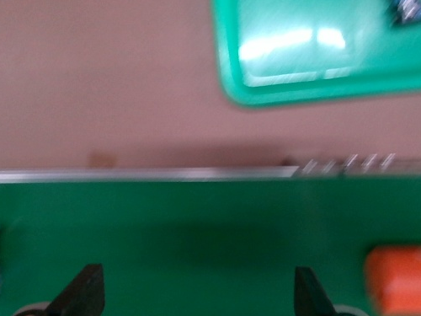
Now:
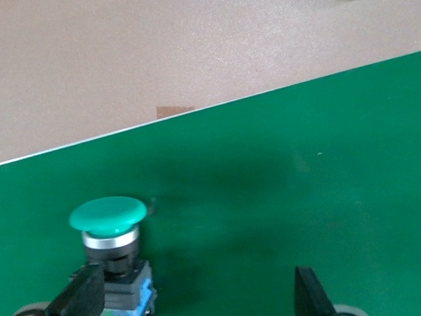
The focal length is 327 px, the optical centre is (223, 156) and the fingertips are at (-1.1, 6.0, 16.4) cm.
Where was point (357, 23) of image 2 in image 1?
[242, 126]
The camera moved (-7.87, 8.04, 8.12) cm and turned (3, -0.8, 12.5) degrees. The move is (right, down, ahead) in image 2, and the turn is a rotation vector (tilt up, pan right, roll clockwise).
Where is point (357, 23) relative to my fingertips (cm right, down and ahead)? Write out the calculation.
In image 1: (242, 126)
Lens distortion: small
Without the rotation = (242, 126) rotated by (-3, 0.8, -12.5) degrees = (241, 139)
Shift in x = 241 - 357 = -116 px
Pixels from centre = 241 - 223 = 18 px
Depth = (focal length * move right - pixels from centre * move ahead) / shift = (327 * (-7.87) - 18 * 8.12) / (-116) = (-2573.49 - 146.16) / (-116) = -2719.65 / (-116) = 23.4 cm
Right of the camera = (x - centre x) * depth / focal length = (357 - 223) * 23.4 / 327 = 9.6 cm
Down from the camera = (y - centre y) * depth / focal length = (23 - 156) * 23.4 / 327 = -9.5 cm
Offset = (right, down, depth) - fingertips = (9.6, -9.5, 23.4) - (-1.1, 6.0, 16.4) = (10.7, -15.5, 7.0) cm
Between the fingers? no
